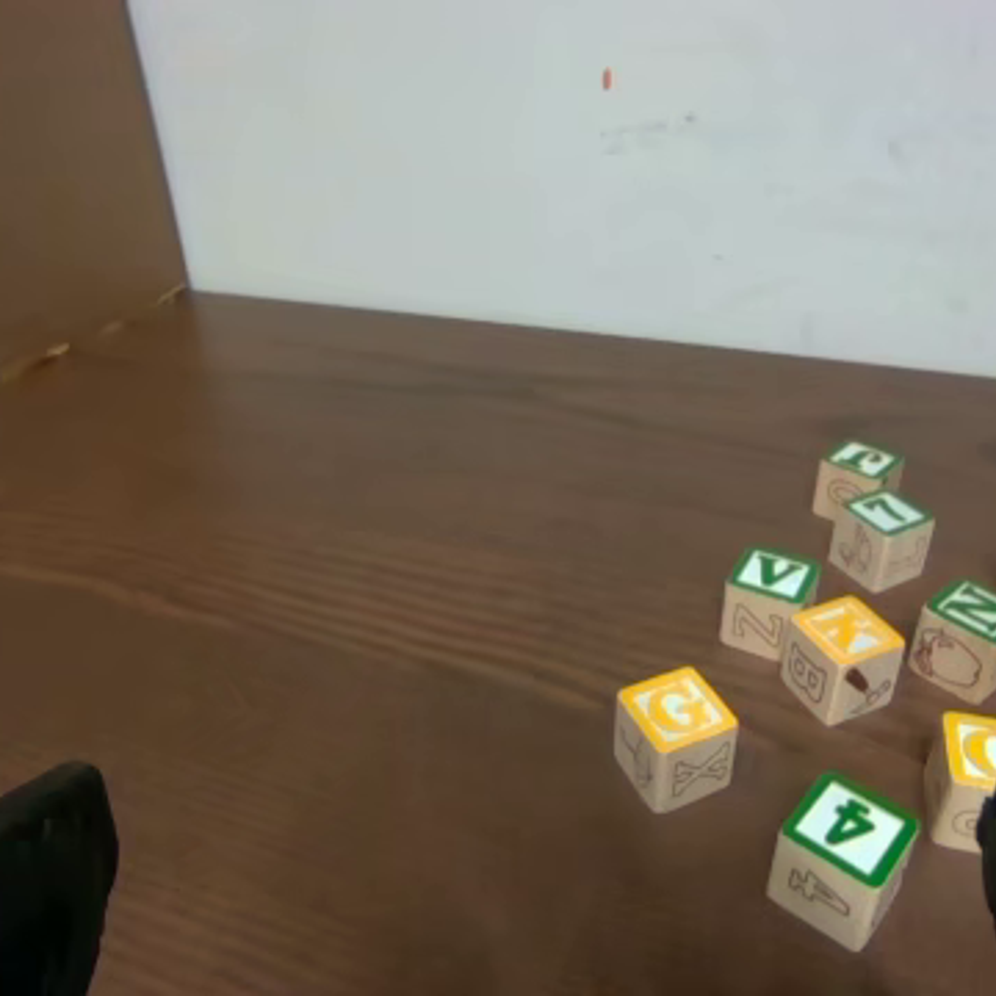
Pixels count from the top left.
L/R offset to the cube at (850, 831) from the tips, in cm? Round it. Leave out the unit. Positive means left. -9
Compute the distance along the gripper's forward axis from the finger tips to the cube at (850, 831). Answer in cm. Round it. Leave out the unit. 12
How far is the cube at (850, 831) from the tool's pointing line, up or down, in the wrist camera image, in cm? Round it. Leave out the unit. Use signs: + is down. +12
